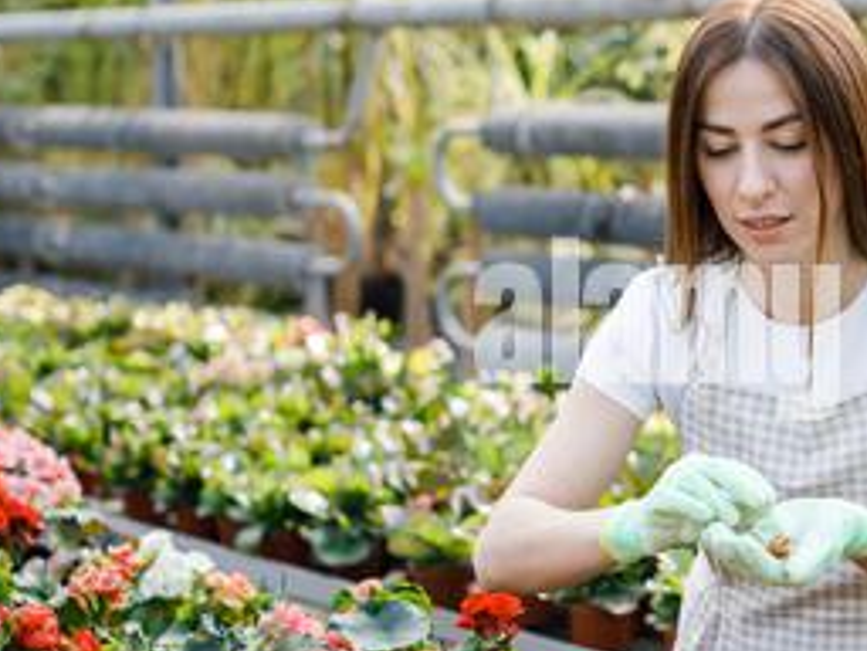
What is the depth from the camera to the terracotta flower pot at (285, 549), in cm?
400.8
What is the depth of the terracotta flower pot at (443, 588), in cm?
367.6
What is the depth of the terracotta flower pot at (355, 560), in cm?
387.9
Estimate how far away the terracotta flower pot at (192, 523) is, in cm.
432.0
